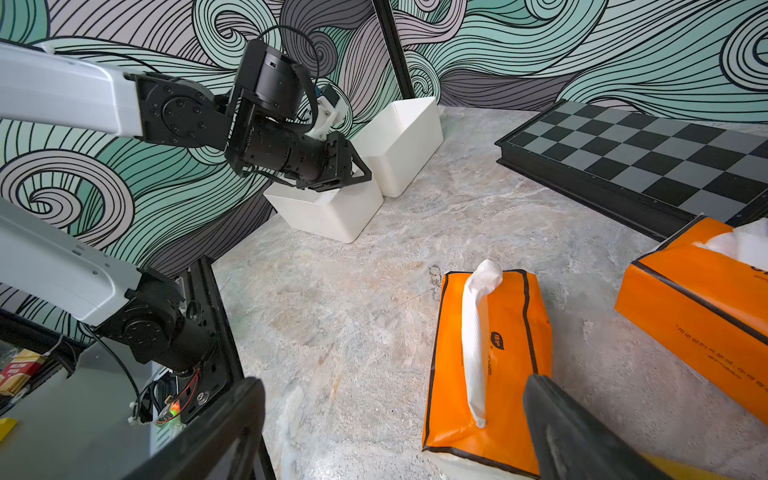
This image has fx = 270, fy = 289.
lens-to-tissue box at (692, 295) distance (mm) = 195
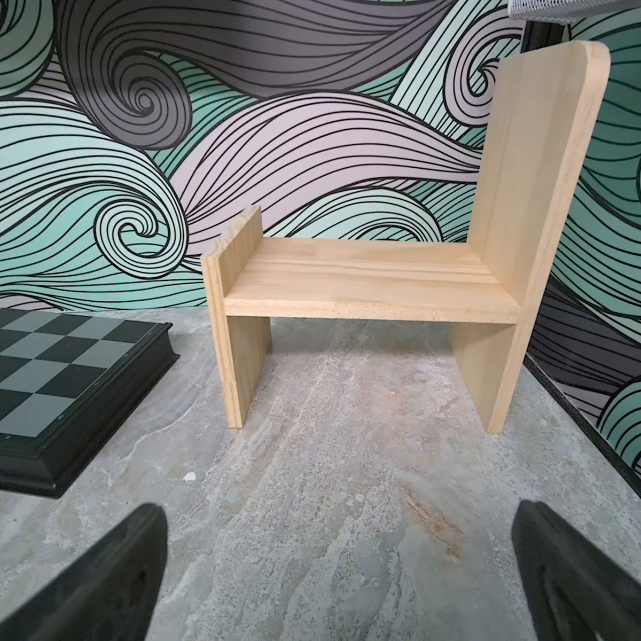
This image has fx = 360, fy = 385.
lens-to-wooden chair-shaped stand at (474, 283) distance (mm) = 281
